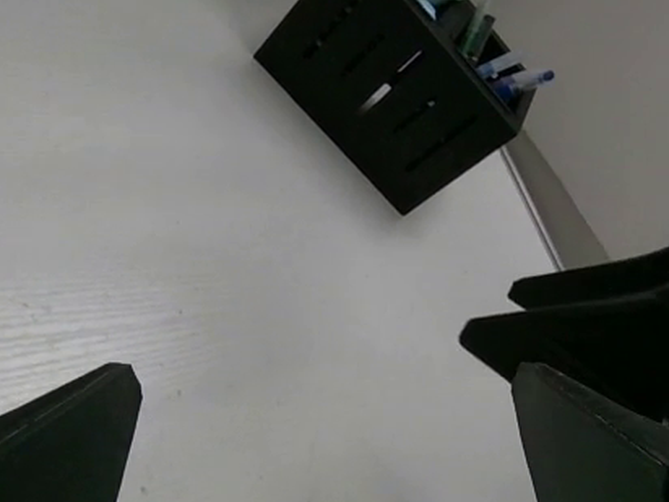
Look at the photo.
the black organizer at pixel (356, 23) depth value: 479 millimeters.
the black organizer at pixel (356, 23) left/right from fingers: Right 13 millimeters.
